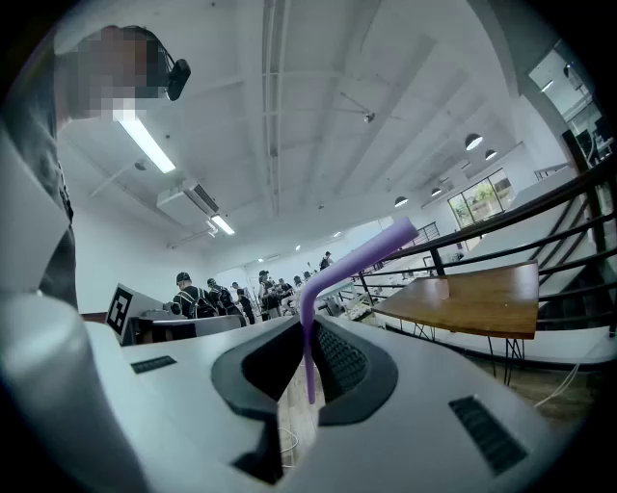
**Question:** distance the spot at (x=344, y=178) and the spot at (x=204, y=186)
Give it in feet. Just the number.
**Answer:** 14.9

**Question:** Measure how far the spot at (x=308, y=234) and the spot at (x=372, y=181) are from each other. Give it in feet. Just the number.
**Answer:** 12.0

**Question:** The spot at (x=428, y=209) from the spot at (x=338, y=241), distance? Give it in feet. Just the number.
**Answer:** 18.6

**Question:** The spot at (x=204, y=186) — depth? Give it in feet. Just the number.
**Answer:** 8.9

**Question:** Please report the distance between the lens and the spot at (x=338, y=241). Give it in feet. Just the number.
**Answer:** 21.0

